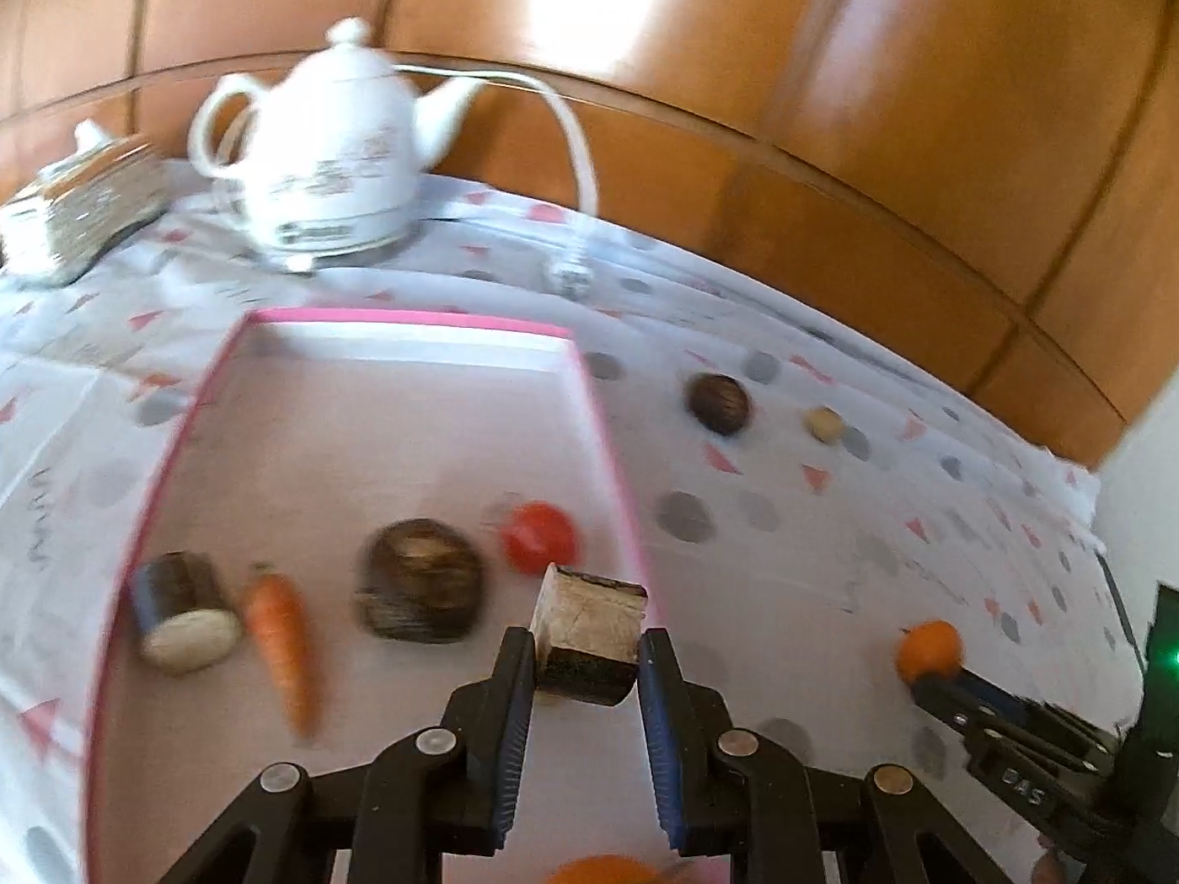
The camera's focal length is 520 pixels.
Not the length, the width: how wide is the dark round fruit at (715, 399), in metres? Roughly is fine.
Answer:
0.04 m
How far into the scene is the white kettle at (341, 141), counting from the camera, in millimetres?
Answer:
255 mm
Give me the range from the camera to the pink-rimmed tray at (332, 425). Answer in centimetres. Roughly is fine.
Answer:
22 cm
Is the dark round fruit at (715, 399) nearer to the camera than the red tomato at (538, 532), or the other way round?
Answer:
the red tomato
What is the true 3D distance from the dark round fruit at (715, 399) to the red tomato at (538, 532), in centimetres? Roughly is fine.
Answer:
17 cm
